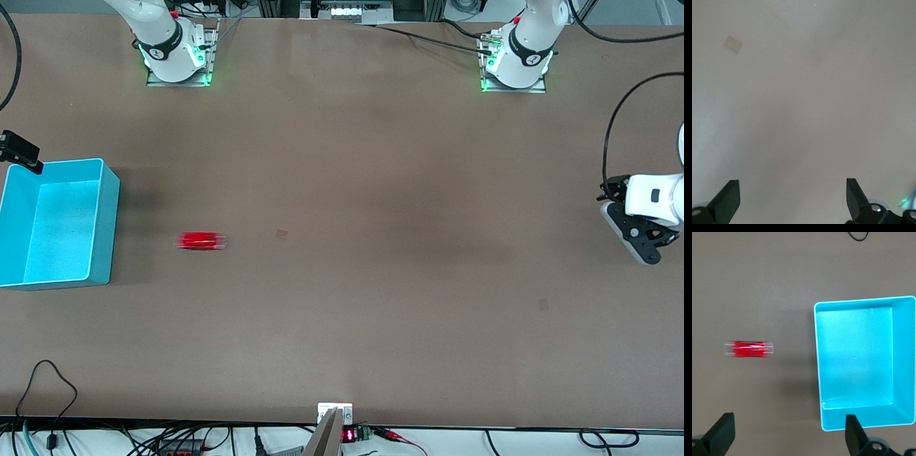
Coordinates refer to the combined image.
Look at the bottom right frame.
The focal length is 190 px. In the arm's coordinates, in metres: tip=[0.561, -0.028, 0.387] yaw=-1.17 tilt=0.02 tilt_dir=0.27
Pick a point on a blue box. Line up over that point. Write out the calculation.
Blue box: pixel (857, 359)
Going straight down, the gripper lands at: (799, 357)
Offset right in the image ~ 0.168 m
Offset up in the image ~ -0.008 m
Image right, in the arm's axes = (cos(yaw), sin(yaw)) = (cos(-1.17), sin(-1.17)) = (0.390, -0.921)
Image up, in the arm's axes = (-sin(yaw), cos(yaw)) = (0.921, 0.390)
Move = offset right * image right + offset up * image up = 0.168 * (0.390, -0.921) + (-0.008) * (0.921, 0.390) = (0.058, -0.158) m
Target = tip + move = (0.561, -0.028) + (0.058, -0.158) = (0.619, -0.186) m
Distance to move = sqrt(0.058**2 + (-0.158)**2) = 0.168 m
Lined up before moving (within 0.02 m)? 0.168 >= 0.02, so no
